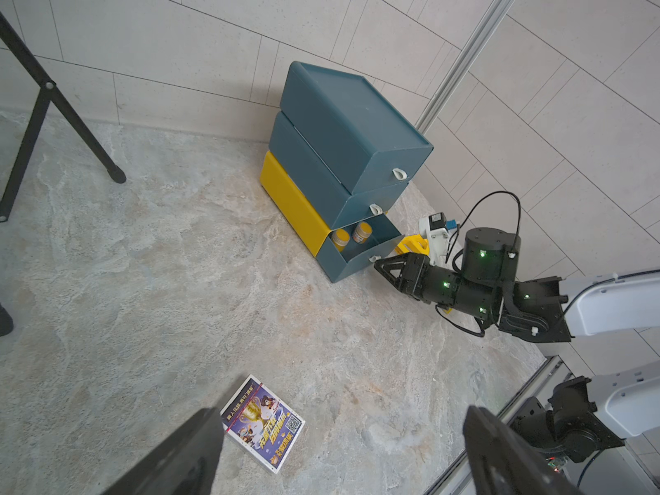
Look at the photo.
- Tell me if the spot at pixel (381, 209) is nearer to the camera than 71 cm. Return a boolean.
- true
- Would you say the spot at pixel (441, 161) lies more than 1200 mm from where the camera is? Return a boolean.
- false
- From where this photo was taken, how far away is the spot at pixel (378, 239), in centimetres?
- Its depth is about 60.4 cm.
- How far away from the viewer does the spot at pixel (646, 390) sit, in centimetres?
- The depth is 32.0 cm.
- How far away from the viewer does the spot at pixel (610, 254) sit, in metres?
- I'd say 0.549 m.
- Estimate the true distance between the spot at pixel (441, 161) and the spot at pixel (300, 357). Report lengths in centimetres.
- About 70.9 cm, straight-line.
